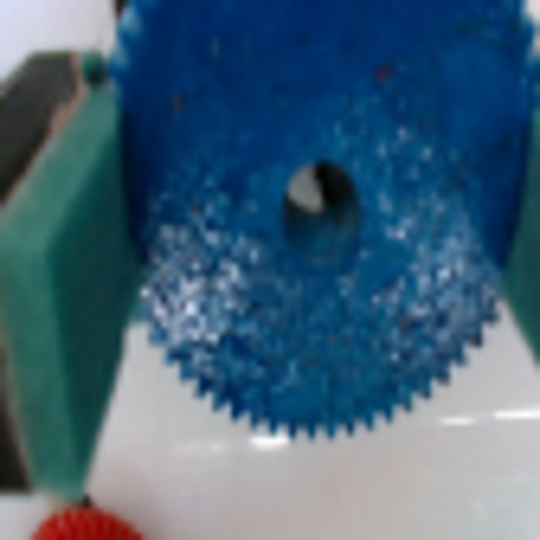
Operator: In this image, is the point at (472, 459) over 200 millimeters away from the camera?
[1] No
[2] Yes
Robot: 2
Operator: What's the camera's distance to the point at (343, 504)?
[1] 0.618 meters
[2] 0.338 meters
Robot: 2
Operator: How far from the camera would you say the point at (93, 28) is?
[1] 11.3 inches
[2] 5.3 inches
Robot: 1
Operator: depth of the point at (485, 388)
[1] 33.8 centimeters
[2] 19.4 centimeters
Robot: 1
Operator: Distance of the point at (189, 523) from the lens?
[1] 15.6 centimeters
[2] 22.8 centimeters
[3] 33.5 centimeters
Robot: 3
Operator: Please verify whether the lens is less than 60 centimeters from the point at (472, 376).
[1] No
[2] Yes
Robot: 2
